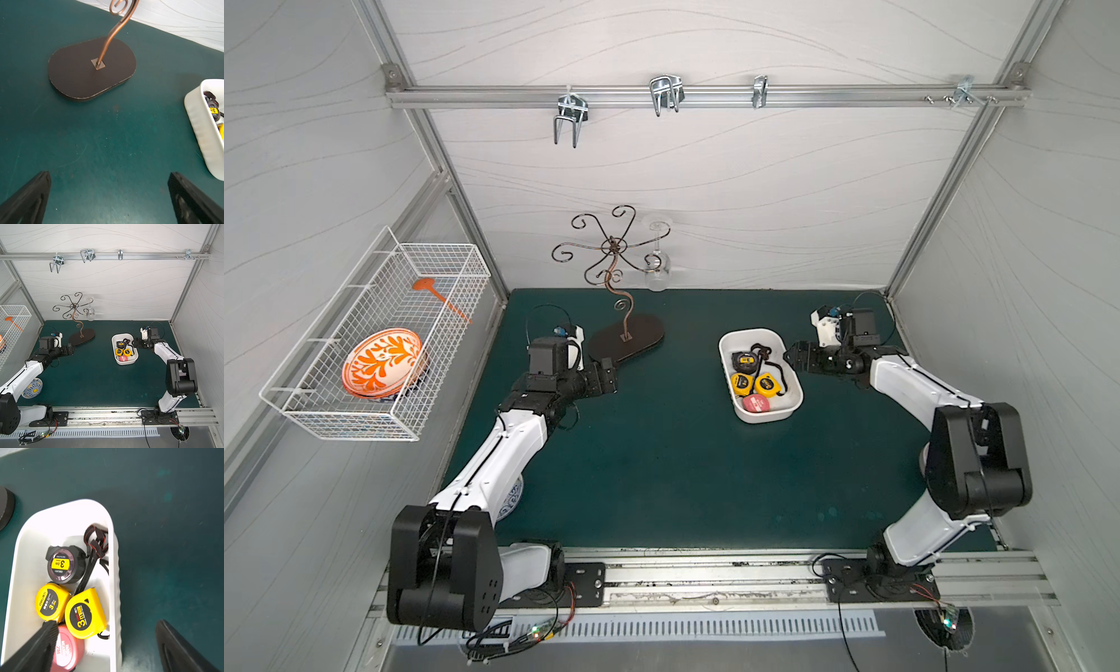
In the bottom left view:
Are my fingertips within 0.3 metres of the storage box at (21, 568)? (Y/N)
Y
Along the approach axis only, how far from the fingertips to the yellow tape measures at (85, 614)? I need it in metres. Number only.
0.064
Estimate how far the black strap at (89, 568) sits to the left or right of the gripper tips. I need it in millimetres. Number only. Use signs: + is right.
-24
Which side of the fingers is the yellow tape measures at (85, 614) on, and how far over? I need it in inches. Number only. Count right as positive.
-1.0
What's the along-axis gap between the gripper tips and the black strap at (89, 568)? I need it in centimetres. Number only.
12.0
